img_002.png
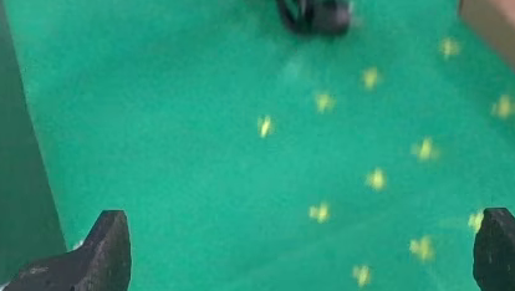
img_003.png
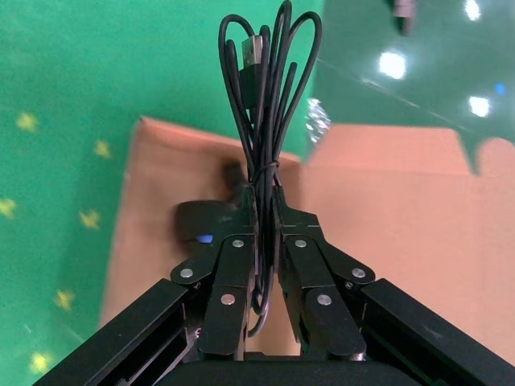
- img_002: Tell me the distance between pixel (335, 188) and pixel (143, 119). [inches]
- 6.3 in or so.
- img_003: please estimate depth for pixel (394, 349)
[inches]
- I'd say 3.5 in.
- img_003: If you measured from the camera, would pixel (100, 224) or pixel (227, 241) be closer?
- Pixel (227, 241) is the nearer one.
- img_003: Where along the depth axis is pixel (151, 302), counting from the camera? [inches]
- 3.5 in from the camera.
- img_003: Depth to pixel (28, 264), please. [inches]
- I'd estimate 11.3 in.
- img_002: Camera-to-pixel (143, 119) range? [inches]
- Somewhere near 16.9 in.
